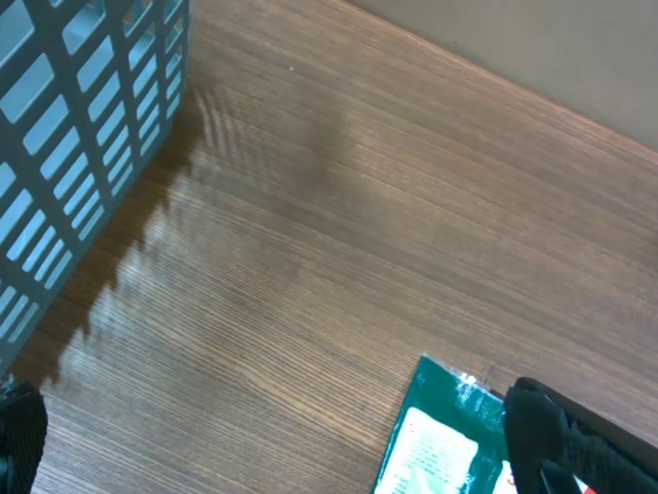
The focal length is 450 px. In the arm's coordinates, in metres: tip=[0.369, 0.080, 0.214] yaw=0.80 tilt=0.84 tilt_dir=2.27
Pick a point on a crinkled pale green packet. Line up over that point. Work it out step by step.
Crinkled pale green packet: at (446, 457)
Going straight down, the gripper lands at: (236, 419)
Gap right in the picture ≈ 0.145 m
Gap up in the picture ≈ -0.024 m
Picture right, in the arm's axes = (cos(yaw), sin(yaw)) = (cos(0.80), sin(0.80)) = (0.697, 0.717)
Picture up, in the arm's axes = (-sin(yaw), cos(yaw)) = (-0.717, 0.697)
Move = gap right × picture right + gap up × picture up = 0.145 × (0.697, 0.717) + (-0.024) × (-0.717, 0.697) = (0.118, 0.087) m
New position = tip + move = (0.369, 0.080) + (0.118, 0.087) = (0.487, 0.167) m
Distance to move = √(0.118² + 0.087²) = 0.147 m
Lined up to begin with (within 0.02 m)? 0.147 ≥ 0.02, so no
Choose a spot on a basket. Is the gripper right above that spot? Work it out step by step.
Basket: at (10, 96)
Going straight down, the gripper lands at: (236, 419)
Gap right in the picture ≈ -0.091 m
Gap up in the picture ≈ 0.102 m
Picture right, in the arm's axes = (cos(yaw), sin(yaw)) = (cos(0.80), sin(0.80)) = (0.697, 0.717)
Picture up, in the arm's axes = (-sin(yaw), cos(yaw)) = (-0.717, 0.697)
Move = gap right × picture right + gap up × picture up = -0.091 × (0.697, 0.717) + 0.102 × (-0.717, 0.697) = (-0.137, 0.006) m
New position = tip + move = (0.369, 0.080) + (-0.137, 0.006) = (0.232, 0.086) m
Distance to move = √((-0.137)² + 0.006²) = 0.137 m
Lined up (within 0.02 m)? 0.137 ≥ 0.02, so no
